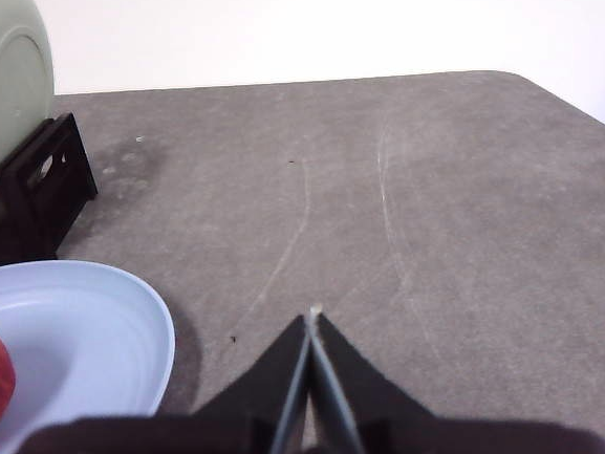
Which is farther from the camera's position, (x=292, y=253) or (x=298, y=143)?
(x=298, y=143)

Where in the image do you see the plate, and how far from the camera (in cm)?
[74, 330], 29.4 cm

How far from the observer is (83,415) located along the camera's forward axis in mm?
244

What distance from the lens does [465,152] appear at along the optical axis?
49.0cm

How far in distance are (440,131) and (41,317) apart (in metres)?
0.434

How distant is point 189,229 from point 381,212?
160 mm

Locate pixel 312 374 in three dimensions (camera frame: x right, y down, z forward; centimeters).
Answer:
(0.3, 3.5, 11.2)

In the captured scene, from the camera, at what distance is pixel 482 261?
1.109 feet

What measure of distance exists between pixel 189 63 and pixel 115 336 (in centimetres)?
48.9

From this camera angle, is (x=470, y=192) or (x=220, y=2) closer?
(x=470, y=192)

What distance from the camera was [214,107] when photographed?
0.621m

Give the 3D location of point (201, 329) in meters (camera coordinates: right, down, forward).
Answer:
(-0.062, 0.064, 0.294)

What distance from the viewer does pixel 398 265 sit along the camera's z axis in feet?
1.110

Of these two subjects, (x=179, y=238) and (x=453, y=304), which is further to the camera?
(x=179, y=238)

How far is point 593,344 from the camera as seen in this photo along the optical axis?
0.272 metres

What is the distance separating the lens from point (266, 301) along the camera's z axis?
0.313 meters

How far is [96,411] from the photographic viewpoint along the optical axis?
0.804 ft

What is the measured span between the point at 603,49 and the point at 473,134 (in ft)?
1.244
